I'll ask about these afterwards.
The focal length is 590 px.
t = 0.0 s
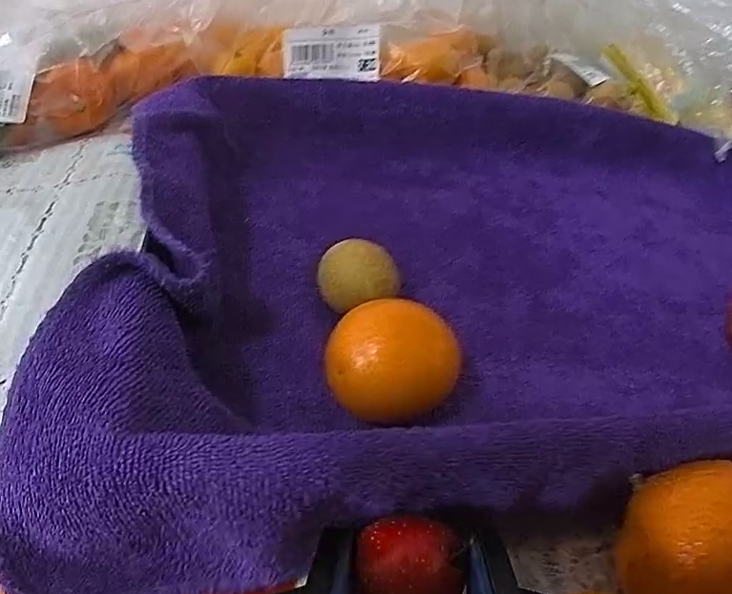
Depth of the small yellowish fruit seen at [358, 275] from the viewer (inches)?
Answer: 6.8
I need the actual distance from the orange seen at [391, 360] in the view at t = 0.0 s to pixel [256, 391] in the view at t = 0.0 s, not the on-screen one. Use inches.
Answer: 1.7
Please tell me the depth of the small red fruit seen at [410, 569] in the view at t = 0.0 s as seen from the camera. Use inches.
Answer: 3.9
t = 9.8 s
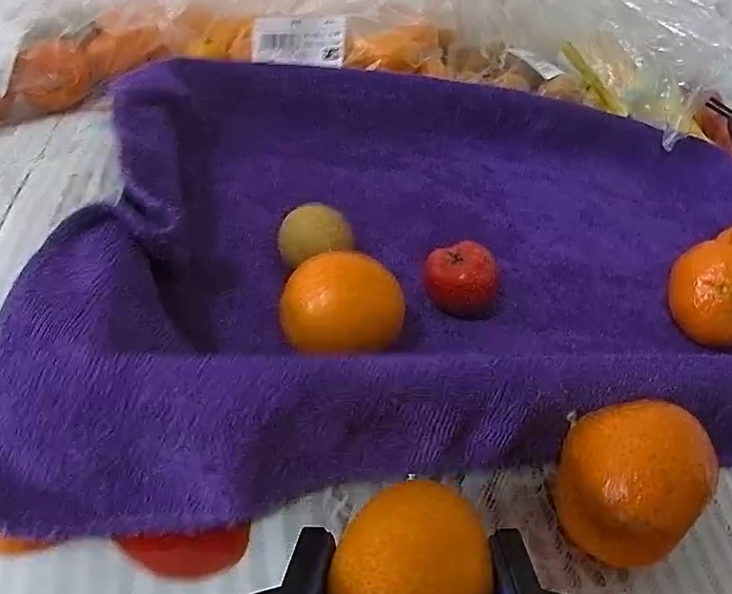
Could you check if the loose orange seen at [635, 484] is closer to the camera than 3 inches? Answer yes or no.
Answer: No.
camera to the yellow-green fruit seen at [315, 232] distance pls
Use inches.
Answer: 7.3
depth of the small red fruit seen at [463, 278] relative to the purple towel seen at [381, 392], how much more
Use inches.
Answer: 2.3
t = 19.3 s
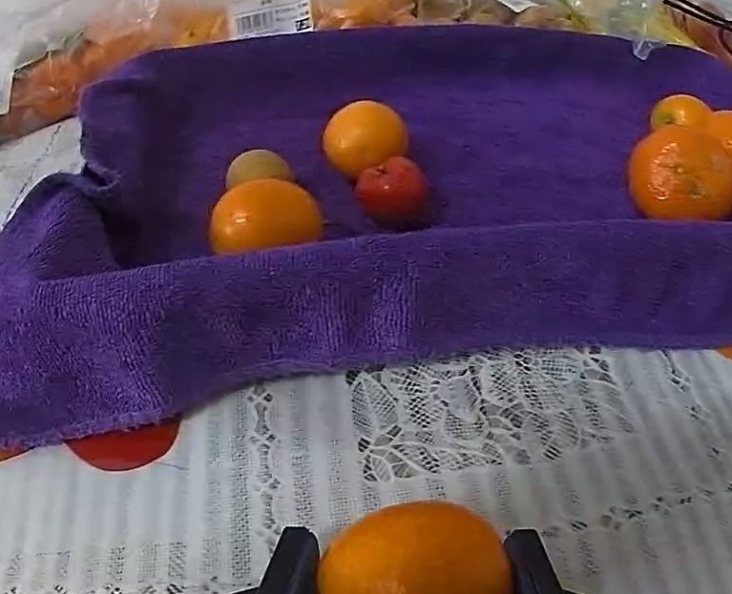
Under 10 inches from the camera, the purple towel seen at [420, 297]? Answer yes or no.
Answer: Yes.
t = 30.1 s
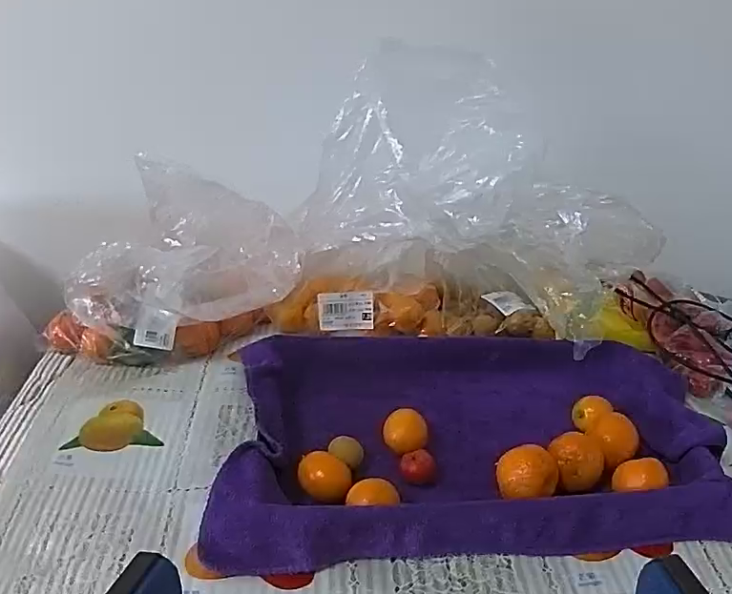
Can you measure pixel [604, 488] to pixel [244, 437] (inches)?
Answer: 10.7
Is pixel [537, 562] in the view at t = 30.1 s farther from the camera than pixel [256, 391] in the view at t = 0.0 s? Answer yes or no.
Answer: Yes.
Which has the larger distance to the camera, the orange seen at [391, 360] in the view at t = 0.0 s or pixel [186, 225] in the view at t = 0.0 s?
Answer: pixel [186, 225] in the view at t = 0.0 s
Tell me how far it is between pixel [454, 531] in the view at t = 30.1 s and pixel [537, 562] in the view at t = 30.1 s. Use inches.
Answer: 2.4
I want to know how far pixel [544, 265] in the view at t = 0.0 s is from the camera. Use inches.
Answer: 8.6
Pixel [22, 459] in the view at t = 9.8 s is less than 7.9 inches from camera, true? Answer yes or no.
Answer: Yes.
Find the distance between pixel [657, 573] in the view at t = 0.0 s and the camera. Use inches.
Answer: 4.1
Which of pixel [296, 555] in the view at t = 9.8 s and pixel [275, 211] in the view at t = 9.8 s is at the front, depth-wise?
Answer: pixel [296, 555] in the view at t = 9.8 s
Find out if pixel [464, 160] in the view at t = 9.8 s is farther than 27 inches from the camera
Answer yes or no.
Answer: No.
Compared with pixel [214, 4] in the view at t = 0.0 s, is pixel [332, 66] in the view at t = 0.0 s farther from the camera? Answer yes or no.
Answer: Yes.
